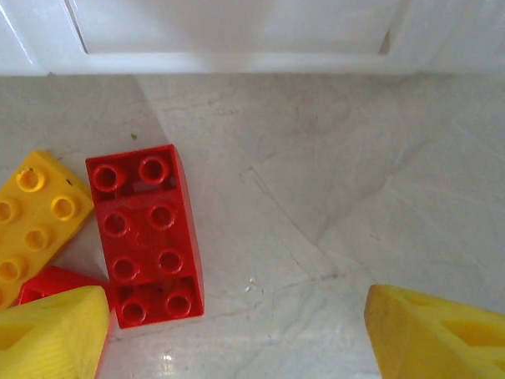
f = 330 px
quick one: does the red eight-stud brick near (144, 233) move right or left to get to the yellow eight-stud brick near (21, 229)? Return JSON.
Answer:
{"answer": "left"}
Does 1 cm of forward motion undershoot the red eight-stud brick near (144, 233), in terms of where the gripper's fingertips end up? Return JSON.
Answer:
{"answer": true}
